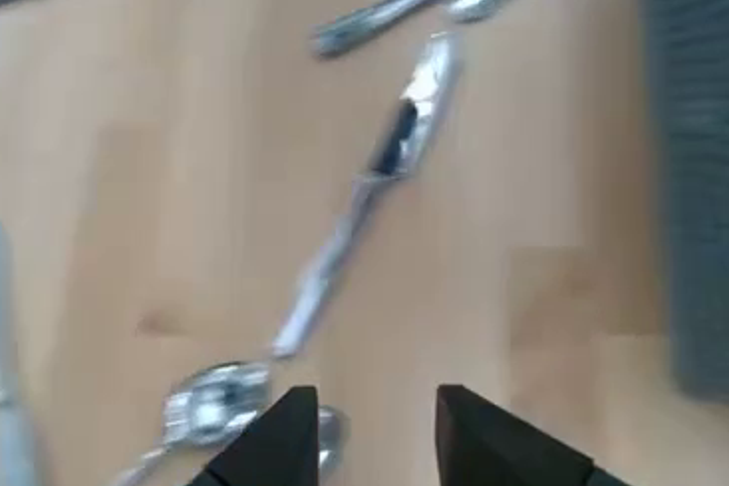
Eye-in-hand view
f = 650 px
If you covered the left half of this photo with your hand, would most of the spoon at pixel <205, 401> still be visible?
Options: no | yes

no

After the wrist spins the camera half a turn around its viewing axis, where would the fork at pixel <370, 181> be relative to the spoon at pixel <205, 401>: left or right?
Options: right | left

left

